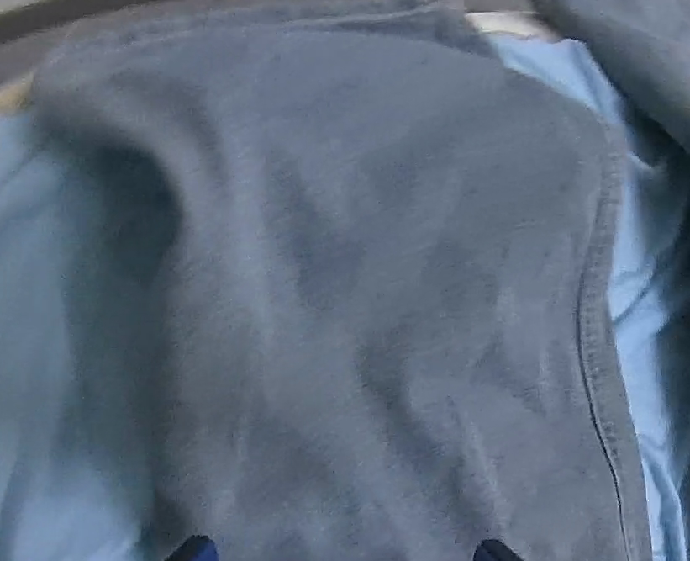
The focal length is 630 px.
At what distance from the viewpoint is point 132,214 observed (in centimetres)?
22.6

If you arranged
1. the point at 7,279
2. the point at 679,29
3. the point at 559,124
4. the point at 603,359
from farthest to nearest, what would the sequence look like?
the point at 679,29 > the point at 603,359 > the point at 559,124 > the point at 7,279

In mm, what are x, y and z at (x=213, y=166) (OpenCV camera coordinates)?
(-47, -42, 217)

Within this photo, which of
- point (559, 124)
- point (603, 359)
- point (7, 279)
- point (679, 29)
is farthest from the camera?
point (679, 29)

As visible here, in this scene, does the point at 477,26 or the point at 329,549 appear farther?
the point at 477,26

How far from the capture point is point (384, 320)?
0.771ft

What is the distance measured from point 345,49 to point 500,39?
10.6 cm

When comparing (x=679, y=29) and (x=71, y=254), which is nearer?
(x=71, y=254)

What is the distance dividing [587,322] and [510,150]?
0.302 feet

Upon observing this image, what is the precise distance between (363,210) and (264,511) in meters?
0.119

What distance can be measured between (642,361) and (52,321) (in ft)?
0.958

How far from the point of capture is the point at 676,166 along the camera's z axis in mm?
321

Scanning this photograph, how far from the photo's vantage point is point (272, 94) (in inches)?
9.21

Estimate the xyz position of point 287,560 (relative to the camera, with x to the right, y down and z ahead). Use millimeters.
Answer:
(-22, 106, 218)

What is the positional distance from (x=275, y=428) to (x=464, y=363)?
8.1cm

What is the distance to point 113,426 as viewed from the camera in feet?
0.691

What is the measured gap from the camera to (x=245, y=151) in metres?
0.223

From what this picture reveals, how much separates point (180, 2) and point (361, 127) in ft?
2.549

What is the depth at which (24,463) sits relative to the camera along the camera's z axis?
19.8cm

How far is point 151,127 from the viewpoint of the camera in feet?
0.709

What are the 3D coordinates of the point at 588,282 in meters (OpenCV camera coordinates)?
(0.111, -0.002, 0.269)

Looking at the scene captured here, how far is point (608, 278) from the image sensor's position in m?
0.278
